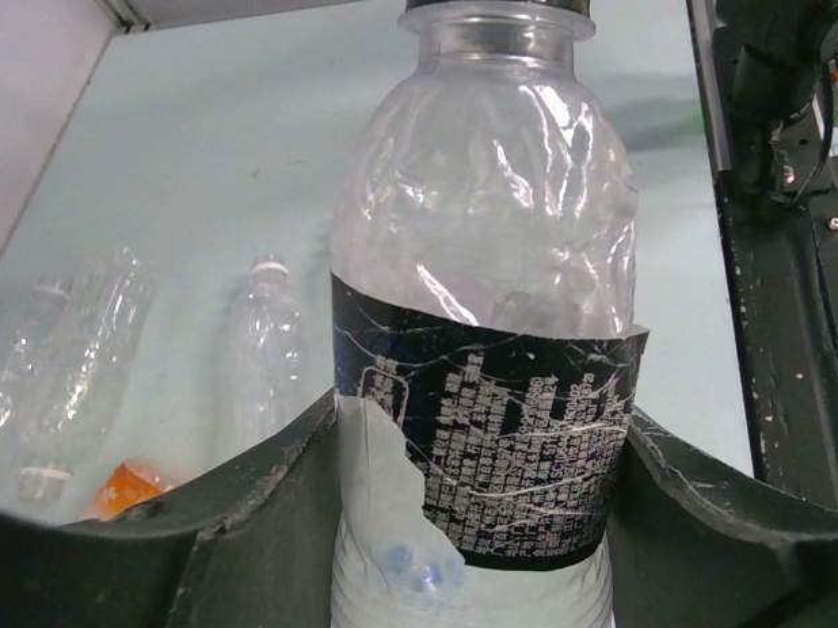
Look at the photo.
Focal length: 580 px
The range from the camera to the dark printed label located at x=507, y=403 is 8.5 centimeters.
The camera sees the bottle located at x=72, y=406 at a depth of 45.2 centimeters.
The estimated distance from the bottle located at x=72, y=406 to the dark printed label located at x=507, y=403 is 49.5 centimeters.
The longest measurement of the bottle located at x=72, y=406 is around 21.0 centimeters.
